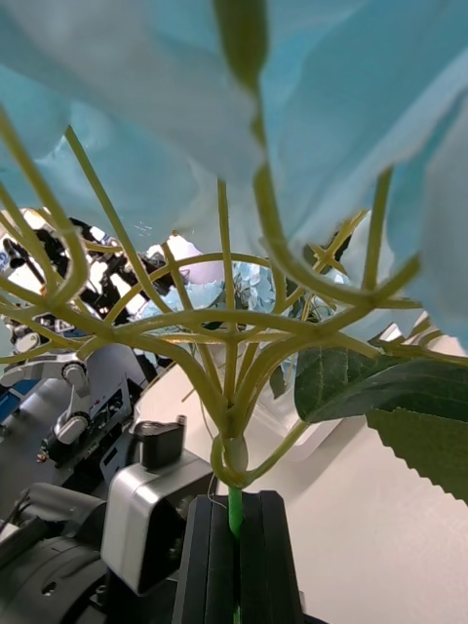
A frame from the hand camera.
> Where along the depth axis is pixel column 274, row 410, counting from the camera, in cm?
approximately 57.1 cm
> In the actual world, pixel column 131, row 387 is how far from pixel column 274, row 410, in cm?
approximately 220.6 cm
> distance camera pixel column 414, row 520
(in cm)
approximately 35.7 cm
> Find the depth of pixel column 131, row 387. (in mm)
approximately 2618 mm
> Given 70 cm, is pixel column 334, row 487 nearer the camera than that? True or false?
true
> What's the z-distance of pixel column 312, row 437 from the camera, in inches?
approximately 19.5 in
